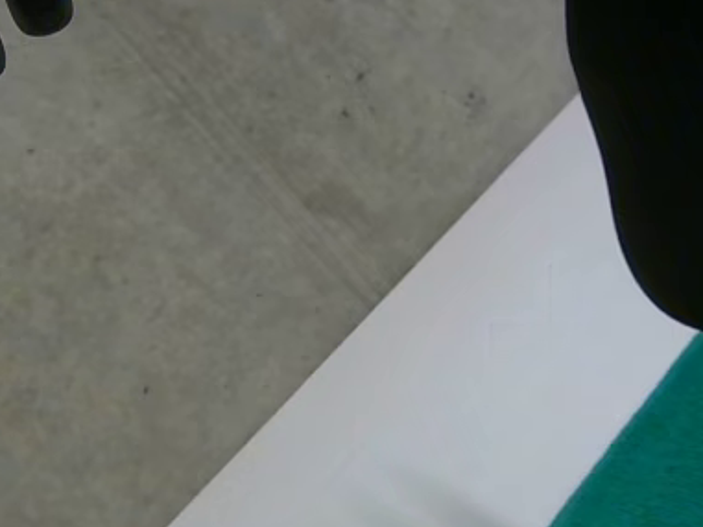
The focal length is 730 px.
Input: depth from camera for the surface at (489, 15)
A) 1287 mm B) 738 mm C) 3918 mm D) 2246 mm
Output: B
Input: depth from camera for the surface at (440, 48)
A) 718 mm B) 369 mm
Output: A
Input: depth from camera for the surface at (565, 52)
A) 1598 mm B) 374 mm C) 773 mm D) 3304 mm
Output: C
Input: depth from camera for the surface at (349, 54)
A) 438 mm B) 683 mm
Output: B
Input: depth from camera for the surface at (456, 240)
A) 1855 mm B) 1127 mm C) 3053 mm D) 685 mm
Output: D
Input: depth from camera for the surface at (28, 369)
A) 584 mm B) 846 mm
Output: A
